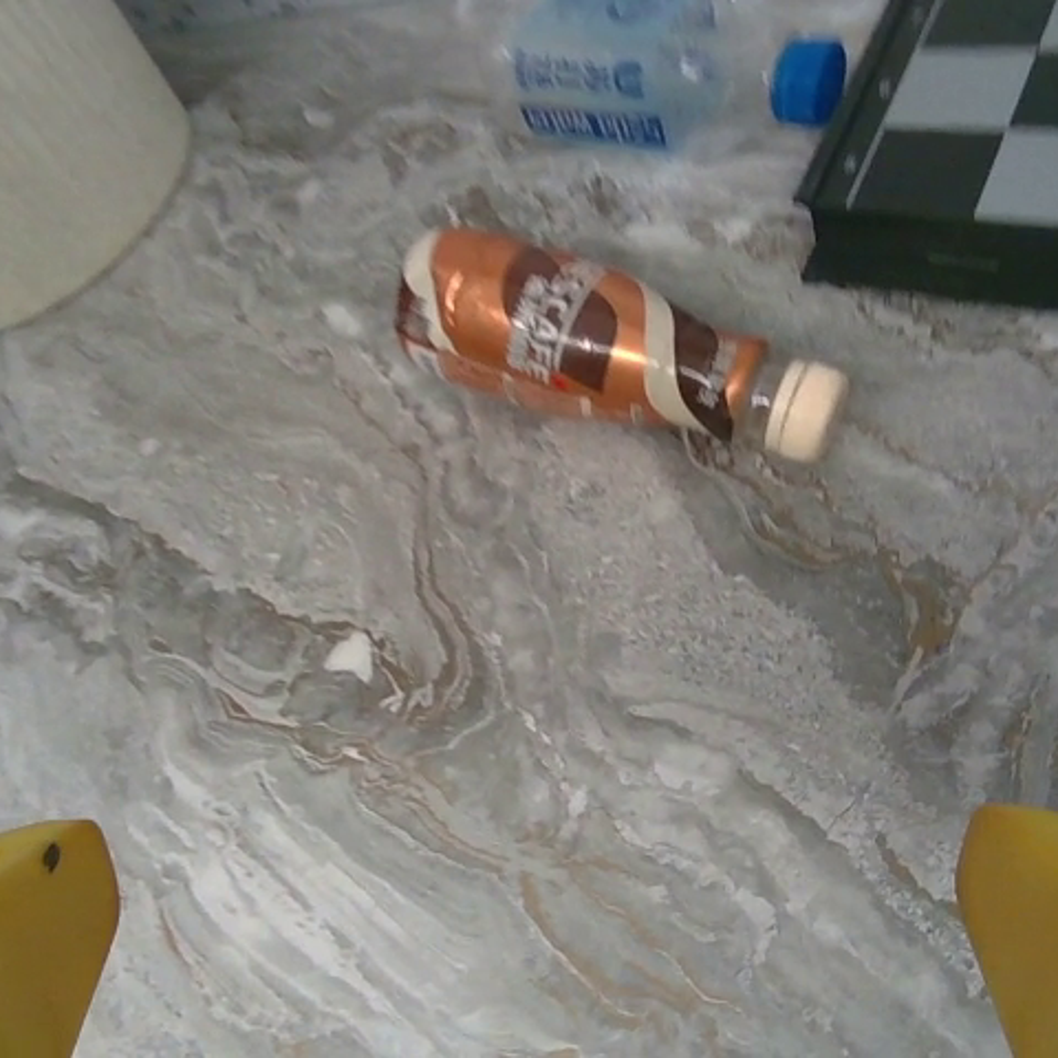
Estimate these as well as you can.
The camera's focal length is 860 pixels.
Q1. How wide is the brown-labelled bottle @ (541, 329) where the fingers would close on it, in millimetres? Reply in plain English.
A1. Edge to edge, the brown-labelled bottle @ (541, 329) spans 48 mm.

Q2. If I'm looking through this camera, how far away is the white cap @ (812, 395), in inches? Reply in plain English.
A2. From where the picture was taken, the white cap @ (812, 395) is about 10.8 in away.

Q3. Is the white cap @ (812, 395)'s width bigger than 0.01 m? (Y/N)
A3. Y

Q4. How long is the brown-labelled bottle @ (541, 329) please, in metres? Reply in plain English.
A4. Physically, the brown-labelled bottle @ (541, 329) is about 0.162 m in length.

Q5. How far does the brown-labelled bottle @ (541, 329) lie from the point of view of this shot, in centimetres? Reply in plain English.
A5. In camera coordinates, the brown-labelled bottle @ (541, 329) has a depth of 29.6 cm.

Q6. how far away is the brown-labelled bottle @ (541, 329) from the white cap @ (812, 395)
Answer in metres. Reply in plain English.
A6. Taking depth into account, the white cap @ (812, 395) and the brown-labelled bottle @ (541, 329) are 0.093 m apart.

